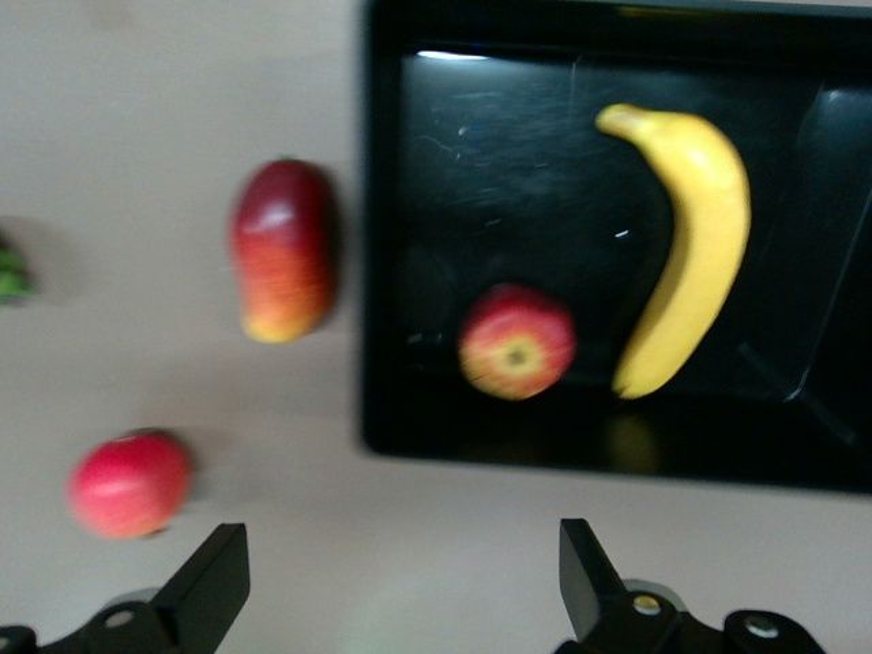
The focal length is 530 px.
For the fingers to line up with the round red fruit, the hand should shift 21.7cm left.
